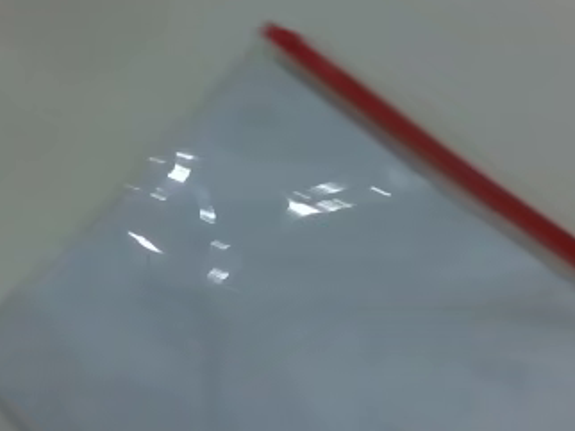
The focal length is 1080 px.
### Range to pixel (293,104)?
54.5 cm.

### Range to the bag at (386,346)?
46.6 cm.

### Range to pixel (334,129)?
53.2 cm.

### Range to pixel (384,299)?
47.8 cm.

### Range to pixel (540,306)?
46.1 cm.

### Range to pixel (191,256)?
51.2 cm.

